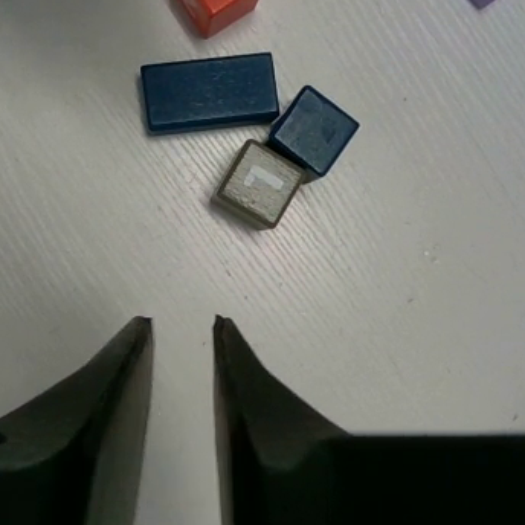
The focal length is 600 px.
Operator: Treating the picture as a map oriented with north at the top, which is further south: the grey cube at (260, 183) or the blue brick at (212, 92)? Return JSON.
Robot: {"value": "the grey cube"}
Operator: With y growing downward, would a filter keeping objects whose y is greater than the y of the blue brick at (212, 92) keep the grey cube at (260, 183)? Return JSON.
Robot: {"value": "yes"}
